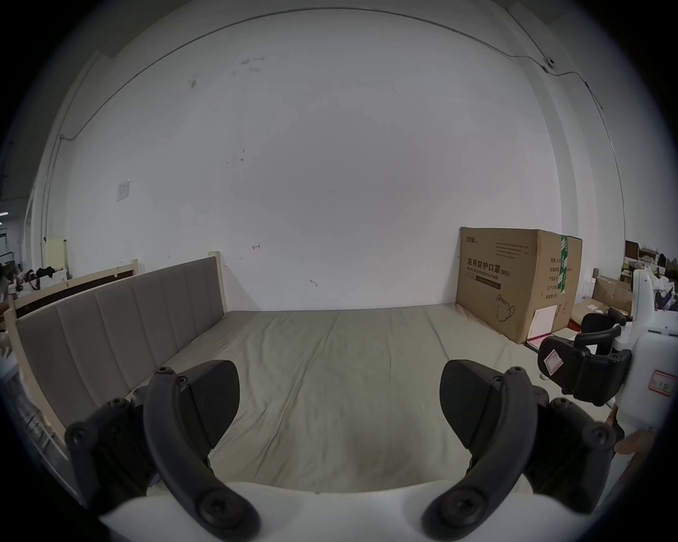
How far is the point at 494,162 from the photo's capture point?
3.315 ft

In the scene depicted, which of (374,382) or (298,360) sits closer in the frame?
(374,382)

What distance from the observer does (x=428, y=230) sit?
3.646ft

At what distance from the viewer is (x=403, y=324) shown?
36.78 inches

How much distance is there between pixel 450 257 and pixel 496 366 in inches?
30.60

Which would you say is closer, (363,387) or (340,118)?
(363,387)

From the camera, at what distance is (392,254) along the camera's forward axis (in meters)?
1.133

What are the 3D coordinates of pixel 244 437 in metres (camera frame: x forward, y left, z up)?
(0.325, 0.219, -0.382)

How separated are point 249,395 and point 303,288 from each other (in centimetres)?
73.0

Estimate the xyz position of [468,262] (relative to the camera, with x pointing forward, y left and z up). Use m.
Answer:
(1.056, -0.779, 0.058)

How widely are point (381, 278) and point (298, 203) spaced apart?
0.639m

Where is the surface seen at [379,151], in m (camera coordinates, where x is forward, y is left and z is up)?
(1.015, -0.231, 0.696)

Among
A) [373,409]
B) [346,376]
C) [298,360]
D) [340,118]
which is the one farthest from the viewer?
[340,118]

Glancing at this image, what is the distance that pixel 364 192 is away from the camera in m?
1.063

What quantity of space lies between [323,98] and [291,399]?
1492mm

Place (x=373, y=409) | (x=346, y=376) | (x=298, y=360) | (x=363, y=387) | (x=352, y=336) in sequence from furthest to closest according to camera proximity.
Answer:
(x=352, y=336) → (x=298, y=360) → (x=346, y=376) → (x=363, y=387) → (x=373, y=409)

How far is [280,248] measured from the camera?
3.637 feet

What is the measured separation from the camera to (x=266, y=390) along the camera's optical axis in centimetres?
50.0

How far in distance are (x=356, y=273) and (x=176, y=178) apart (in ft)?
4.614

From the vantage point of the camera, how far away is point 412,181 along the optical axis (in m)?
1.053

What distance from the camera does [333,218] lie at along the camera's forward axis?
3.564 feet

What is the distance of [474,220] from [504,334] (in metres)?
0.751

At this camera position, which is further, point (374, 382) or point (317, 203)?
point (317, 203)
